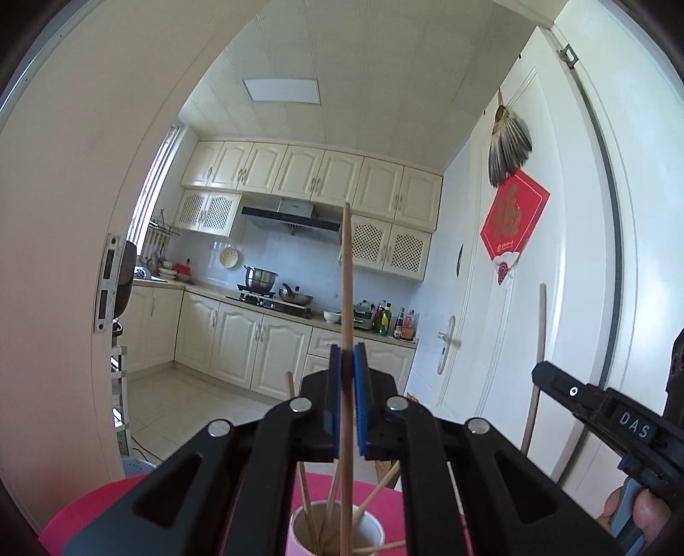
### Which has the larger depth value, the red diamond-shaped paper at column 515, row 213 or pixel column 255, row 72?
pixel column 255, row 72

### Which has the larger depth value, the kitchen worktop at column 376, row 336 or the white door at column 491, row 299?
kitchen worktop

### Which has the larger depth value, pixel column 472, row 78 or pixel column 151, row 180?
pixel column 151, row 180

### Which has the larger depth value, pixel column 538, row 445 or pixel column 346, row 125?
pixel column 346, row 125

